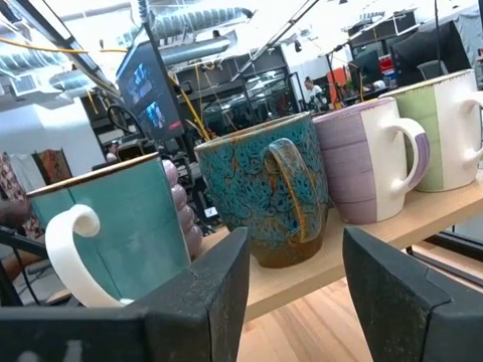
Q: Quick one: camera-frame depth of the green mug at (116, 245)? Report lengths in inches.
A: 8.6
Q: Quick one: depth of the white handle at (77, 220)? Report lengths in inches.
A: 7.8
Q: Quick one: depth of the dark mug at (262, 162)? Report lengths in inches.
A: 8.9
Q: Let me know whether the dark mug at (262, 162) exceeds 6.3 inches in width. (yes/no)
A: No.
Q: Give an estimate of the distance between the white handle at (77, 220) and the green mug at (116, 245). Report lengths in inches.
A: 1.2
